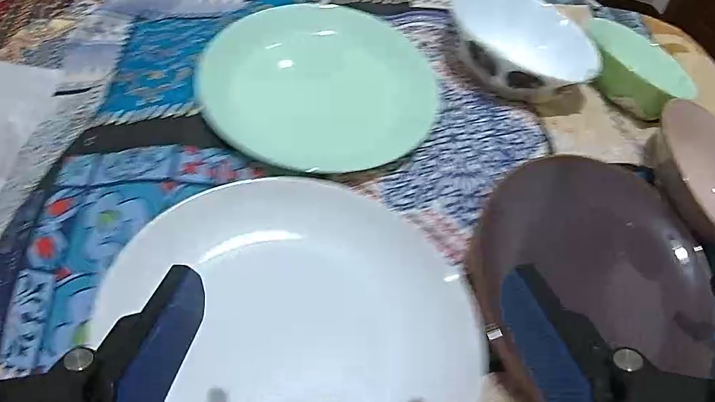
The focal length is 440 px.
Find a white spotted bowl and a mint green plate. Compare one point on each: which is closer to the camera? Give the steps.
White spotted bowl: at (523, 45), depth ≈ 38.7 cm
Mint green plate: at (318, 83), depth ≈ 33.0 cm
Comparison: 33.0 < 38.7
Answer: mint green plate
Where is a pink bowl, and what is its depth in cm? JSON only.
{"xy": [714, 179], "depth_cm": 30.9}
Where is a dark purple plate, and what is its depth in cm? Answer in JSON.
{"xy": [600, 277], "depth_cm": 23.4}
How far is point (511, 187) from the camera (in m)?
0.258
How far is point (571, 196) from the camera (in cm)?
26.5
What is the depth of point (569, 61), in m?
0.356
